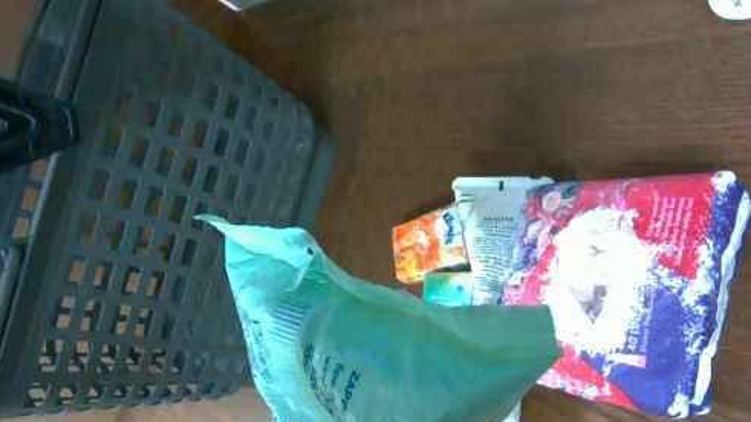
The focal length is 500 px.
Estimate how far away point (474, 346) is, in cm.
8.3
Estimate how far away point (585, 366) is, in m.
0.28
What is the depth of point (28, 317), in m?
0.37
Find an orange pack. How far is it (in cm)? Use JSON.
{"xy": [427, 237], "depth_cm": 43.0}
